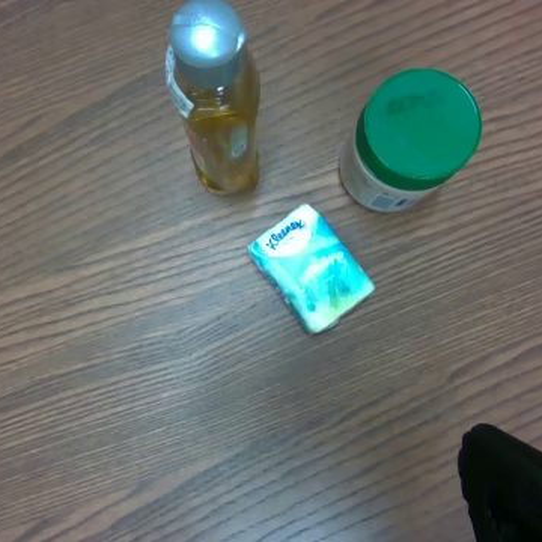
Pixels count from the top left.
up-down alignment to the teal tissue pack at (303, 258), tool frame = 5.6 centimeters down
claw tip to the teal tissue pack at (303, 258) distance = 23.6 centimeters
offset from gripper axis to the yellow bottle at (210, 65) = 0.8 centimeters to the left and 6.4 centimeters up
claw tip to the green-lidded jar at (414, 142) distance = 22.8 centimeters
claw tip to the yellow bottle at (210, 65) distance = 16.1 centimeters
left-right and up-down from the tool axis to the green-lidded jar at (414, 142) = 10.2 centimeters to the right and 2.3 centimeters up
